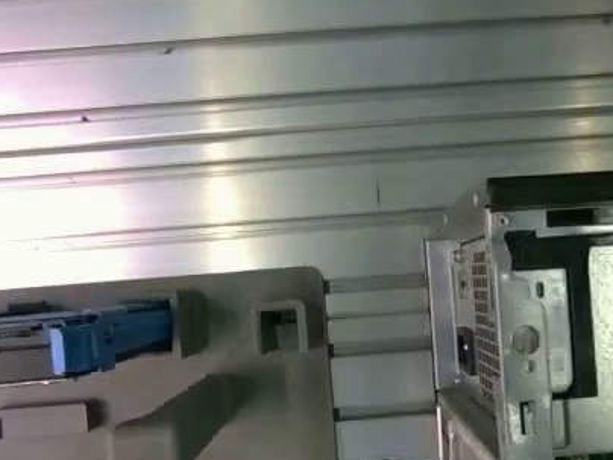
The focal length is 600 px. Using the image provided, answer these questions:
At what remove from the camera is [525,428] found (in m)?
0.198

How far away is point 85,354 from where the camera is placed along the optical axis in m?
0.225

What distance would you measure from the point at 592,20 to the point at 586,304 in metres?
0.257

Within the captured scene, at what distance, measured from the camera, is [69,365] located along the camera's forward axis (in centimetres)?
21.7

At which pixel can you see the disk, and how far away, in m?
[38, 342], 0.227 m

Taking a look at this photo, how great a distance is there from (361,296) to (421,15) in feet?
0.606

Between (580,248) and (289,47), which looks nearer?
(580,248)

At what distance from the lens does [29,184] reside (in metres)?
0.396

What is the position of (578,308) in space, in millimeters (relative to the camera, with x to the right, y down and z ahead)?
(96, 28, 204)

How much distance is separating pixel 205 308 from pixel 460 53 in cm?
22.8

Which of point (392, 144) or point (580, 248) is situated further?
point (392, 144)

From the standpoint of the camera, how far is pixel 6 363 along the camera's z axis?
22.7cm

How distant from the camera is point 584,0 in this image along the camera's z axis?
384 millimetres

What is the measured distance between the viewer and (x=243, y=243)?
38.3 cm

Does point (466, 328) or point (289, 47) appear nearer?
point (466, 328)

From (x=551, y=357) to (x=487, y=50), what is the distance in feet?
0.806

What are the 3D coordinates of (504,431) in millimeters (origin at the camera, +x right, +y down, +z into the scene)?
(68, 69, 199)

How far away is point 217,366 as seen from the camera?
370mm
